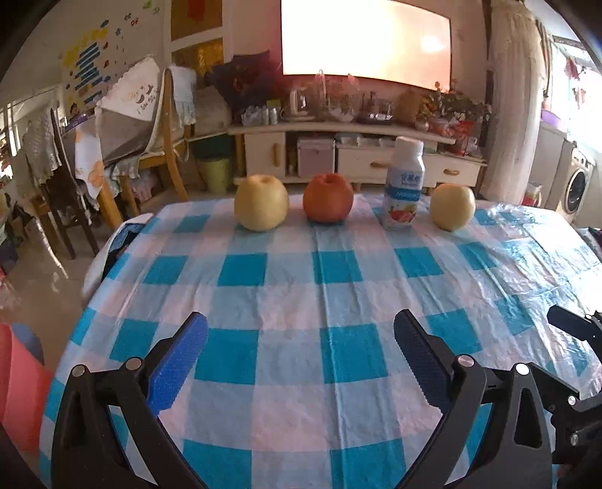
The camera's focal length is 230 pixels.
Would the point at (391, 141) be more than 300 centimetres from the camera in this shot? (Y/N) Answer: N
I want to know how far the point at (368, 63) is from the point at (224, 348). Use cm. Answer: 168.7 centimetres
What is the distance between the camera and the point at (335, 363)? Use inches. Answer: 7.0 inches
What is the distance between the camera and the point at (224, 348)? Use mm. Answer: 190 millimetres
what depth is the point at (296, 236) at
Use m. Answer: 0.324 metres
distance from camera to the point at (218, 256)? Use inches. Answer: 11.5 inches
